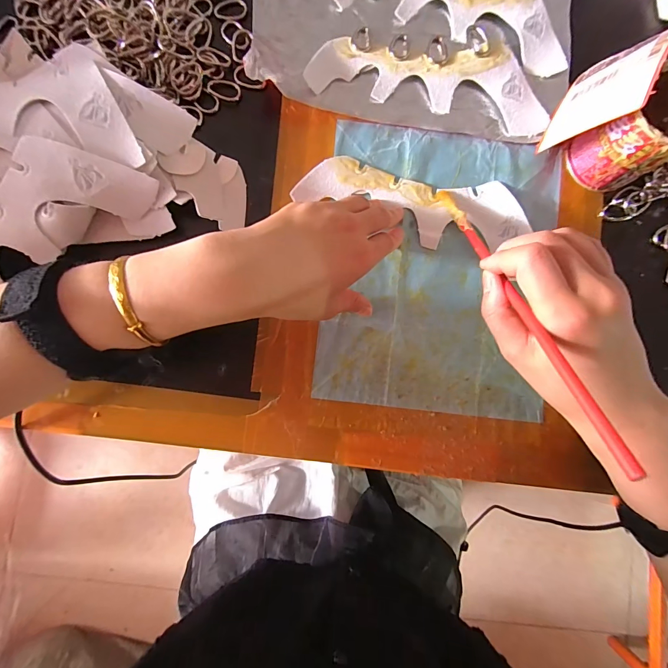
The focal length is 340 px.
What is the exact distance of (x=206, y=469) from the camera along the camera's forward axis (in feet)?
1.596

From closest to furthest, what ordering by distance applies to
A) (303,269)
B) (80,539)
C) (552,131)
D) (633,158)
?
(303,269) < (633,158) < (552,131) < (80,539)

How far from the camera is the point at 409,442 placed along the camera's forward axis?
11.44 inches

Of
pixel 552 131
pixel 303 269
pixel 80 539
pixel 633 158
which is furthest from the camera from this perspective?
pixel 80 539

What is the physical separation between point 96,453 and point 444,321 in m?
1.083

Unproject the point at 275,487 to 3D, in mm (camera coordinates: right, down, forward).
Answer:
(-72, 190, 421)

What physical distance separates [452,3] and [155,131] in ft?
0.957

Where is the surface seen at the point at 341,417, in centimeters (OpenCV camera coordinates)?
(0.6, 7.2, 29.2)

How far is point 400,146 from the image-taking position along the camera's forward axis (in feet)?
1.028

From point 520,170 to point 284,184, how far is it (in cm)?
21.5

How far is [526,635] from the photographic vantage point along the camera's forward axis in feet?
3.460

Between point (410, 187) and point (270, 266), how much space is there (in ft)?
0.580

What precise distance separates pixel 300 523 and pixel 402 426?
0.591ft

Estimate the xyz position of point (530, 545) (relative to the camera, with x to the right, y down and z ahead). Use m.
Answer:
(0.575, 0.619, 0.986)

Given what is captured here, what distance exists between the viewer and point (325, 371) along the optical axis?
0.966 ft

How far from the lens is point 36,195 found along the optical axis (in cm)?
26.3

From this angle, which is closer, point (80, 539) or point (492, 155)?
point (492, 155)

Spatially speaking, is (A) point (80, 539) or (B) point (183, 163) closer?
(B) point (183, 163)

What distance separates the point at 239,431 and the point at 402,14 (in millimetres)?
403

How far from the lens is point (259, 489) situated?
17.03 inches

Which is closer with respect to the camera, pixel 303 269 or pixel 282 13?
pixel 303 269

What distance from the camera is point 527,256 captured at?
0.609 ft

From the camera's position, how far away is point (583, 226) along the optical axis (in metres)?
0.311
